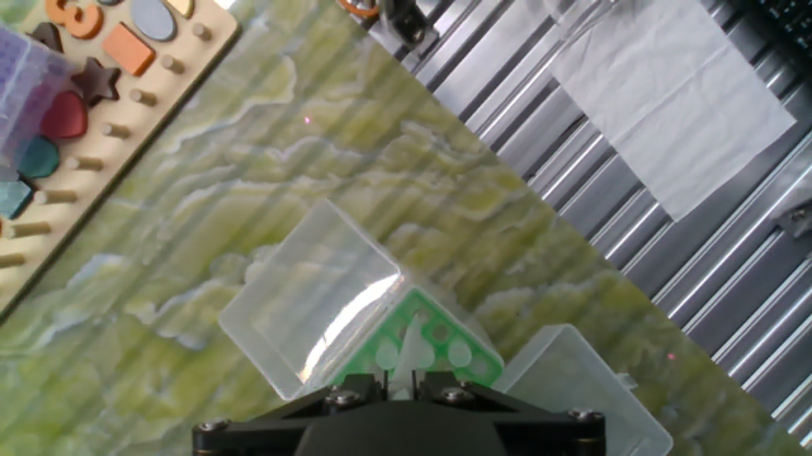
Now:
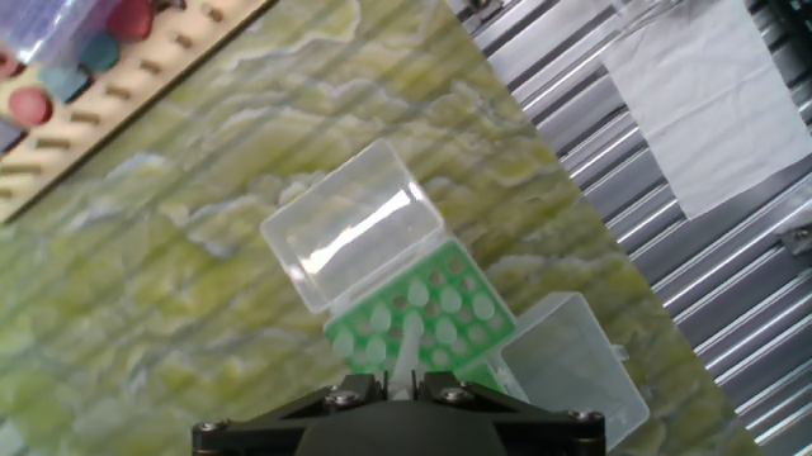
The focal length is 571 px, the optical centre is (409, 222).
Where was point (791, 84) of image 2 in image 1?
[753, 60]
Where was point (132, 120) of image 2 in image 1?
[84, 223]
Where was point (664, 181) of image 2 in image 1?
[641, 186]
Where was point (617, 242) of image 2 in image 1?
[605, 258]
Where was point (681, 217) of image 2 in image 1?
[668, 219]
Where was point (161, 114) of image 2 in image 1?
[112, 211]
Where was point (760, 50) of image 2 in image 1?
[713, 31]
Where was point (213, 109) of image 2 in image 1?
[163, 197]
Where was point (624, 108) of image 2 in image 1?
[584, 117]
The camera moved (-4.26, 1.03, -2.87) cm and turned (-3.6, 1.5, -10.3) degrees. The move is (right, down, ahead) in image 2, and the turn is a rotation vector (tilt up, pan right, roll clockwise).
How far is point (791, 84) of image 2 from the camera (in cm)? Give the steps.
In image 1: (753, 60)
Lens distortion: small
With the camera's turn undone = (753, 60) rotated by (3.6, -1.5, 10.3) degrees = (765, 87)
Parallax in x = 765 - 791 = -26 px
Pixels from centre = 765 - 409 = 356 px
Depth = (focal length * move right - pixels from centre * move ahead) / parallax = (571 * (-4.26) - 356 * (-2.87)) / (-26) = (-2432.46 - (-1021.72)) / (-26) = -1410.74 / (-26) = 54.3 cm
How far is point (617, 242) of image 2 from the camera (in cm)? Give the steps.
In image 1: (605, 258)
Lens distortion: small
With the camera's turn undone = (605, 258) rotated by (3.6, -1.5, 10.3) degrees = (582, 255)
Parallax in x = 582 - 617 = -35 px
Pixels from centre = 582 - 409 = 173 px
Depth = (focal length * move right - pixels from centre * move ahead) / parallax = (571 * (-4.26) - 173 * (-2.87)) / (-35) = (-2432.46 - (-496.51)) / (-35) = -1935.95 / (-35) = 55.3 cm
